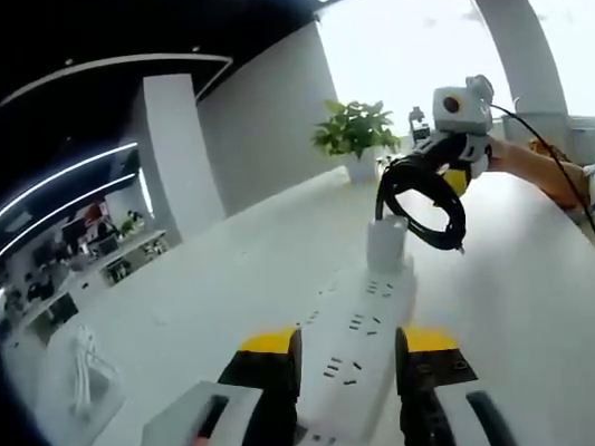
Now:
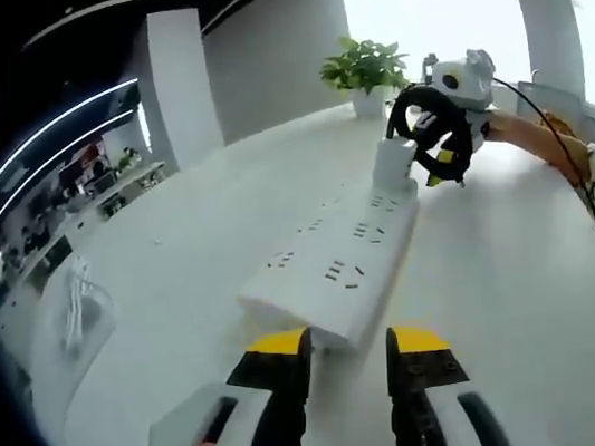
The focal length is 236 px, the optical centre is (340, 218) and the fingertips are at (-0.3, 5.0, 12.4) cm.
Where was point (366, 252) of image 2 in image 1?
[363, 345]
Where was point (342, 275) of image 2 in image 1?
[340, 372]
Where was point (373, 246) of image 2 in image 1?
[370, 338]
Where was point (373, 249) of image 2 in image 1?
[370, 341]
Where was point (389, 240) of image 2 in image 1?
[386, 329]
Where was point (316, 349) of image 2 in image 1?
[322, 438]
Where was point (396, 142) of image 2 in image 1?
[386, 223]
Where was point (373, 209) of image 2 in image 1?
[369, 296]
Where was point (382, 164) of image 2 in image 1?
[374, 248]
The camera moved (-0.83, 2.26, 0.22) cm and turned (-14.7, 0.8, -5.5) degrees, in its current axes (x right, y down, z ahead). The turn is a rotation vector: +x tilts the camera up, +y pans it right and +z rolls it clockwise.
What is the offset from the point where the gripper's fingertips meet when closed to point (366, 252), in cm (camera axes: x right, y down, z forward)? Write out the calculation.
Same point in image 1: (363, 345)
Lens distortion: too large to triangulate
Depth by eye ≈ 16.3 cm
Right of the camera = (x − centre x) × depth / focal length = (366 − 340) × 16.3 / 236 = 1.8 cm
Down from the camera = (y − centre y) × depth / focal length = (252 − 218) × 16.3 / 236 = 2.3 cm
From the fingertips = (right, down, depth) − fingertips = (1.8, 2.3, 16.3) − (-0.3, 5.0, 12.4) = (2.1, -2.7, 3.9) cm
Is that point where the fingertips would close? no
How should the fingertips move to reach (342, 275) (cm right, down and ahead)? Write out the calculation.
Same point in image 1: (340, 372)
Lens distortion: too large to triangulate
Depth by eye ≈ 13.7 cm
Right of the camera = (x − centre x) × depth / focal length = (342 − 340) × 13.7 / 236 = 0.1 cm
Down from the camera = (y − centre y) × depth / focal length = (275 − 218) × 13.7 / 236 = 3.3 cm
From the fingertips = (right, down, depth) − fingertips = (0.1, 3.3, 13.7) − (-0.3, 5.0, 12.4) = (0.4, -1.7, 1.3) cm
Is that point where the fingertips would close? maybe
